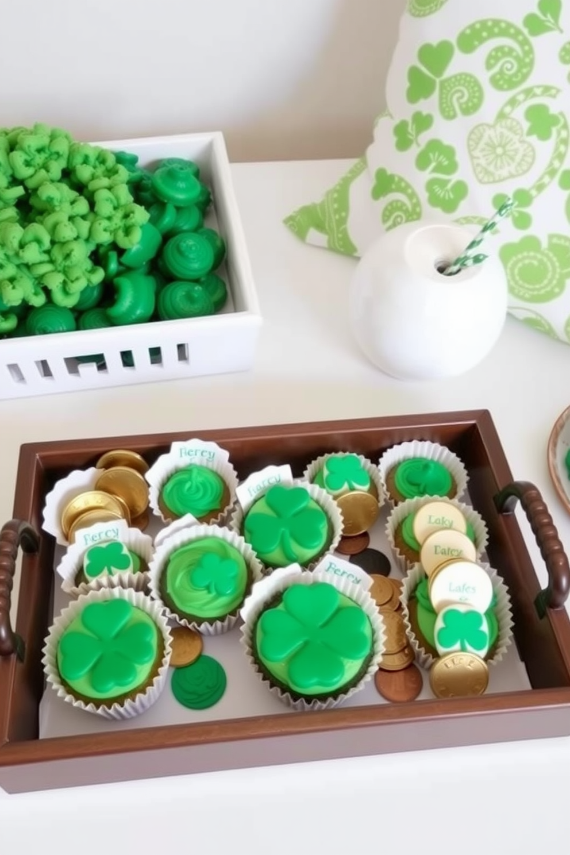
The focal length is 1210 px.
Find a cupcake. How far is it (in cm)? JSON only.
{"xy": [312, 636], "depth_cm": 60.8}
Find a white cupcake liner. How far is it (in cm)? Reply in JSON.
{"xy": [310, 578], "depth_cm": 63.2}
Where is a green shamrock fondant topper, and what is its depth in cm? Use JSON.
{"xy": [314, 634], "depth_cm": 60.8}
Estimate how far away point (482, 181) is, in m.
0.72
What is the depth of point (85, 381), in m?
0.73
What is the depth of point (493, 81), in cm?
69.6
